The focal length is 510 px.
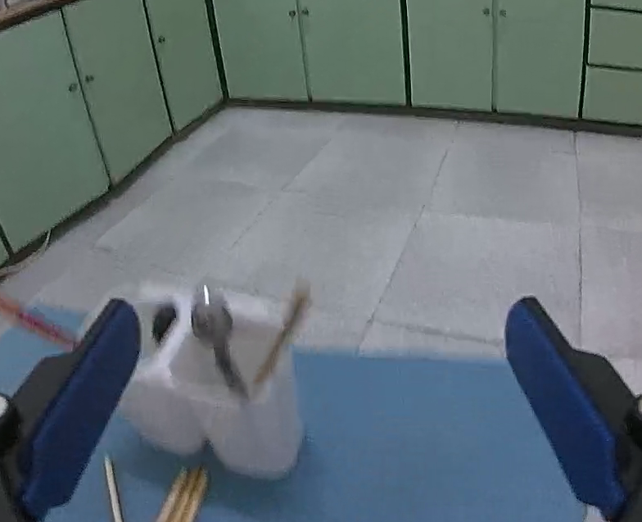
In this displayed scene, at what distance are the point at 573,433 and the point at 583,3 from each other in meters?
1.962

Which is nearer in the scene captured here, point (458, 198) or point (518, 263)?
point (518, 263)

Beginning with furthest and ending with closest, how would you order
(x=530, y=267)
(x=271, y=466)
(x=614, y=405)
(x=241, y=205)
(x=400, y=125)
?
(x=400, y=125), (x=241, y=205), (x=530, y=267), (x=271, y=466), (x=614, y=405)

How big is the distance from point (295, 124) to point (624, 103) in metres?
1.434

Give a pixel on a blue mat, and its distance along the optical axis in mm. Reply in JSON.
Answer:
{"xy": [403, 497], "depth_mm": 350}

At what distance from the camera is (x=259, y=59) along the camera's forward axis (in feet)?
7.361

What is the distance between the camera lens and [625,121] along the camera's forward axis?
1.729 m

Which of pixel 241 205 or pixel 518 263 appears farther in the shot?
pixel 241 205

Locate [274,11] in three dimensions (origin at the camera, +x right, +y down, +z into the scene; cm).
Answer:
(-21.2, -110.5, 205.0)

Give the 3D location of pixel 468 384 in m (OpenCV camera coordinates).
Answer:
(0.129, 0.112, 0.424)

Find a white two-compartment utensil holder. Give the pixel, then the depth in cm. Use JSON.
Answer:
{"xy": [231, 407], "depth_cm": 30.6}

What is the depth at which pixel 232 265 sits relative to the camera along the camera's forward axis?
57.31 inches

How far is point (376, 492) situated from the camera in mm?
357

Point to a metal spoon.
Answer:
(216, 333)

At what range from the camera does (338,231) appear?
1533mm

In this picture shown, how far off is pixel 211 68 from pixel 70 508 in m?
2.276

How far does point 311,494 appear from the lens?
36.1cm

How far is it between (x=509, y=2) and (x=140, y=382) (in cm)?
188.0

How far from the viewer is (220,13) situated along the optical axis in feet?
7.081

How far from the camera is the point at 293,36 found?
2.099 m
